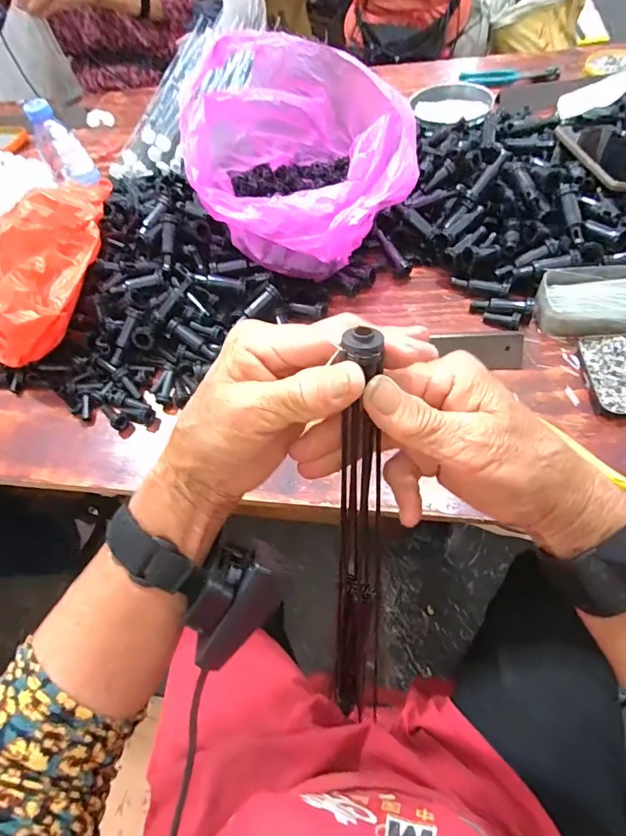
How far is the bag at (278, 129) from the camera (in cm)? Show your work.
Endpoints: (295, 36), (297, 277)
Physical span ≈ 28.3 cm
Apparent span = √((297 - 295)² + (277 - 36)²) = 241 px
Focal length ≈ 450 px
Distance = focal length × physical span / apparent span = 450 × 28.3 / 241 = 52.8 cm
